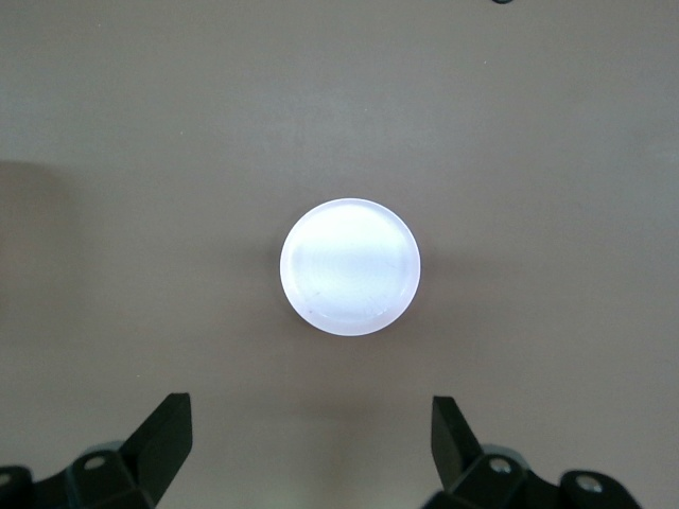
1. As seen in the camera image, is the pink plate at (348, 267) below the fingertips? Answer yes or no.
no
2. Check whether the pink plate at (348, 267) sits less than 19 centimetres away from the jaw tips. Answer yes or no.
no
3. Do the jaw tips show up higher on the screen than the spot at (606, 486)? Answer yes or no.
yes
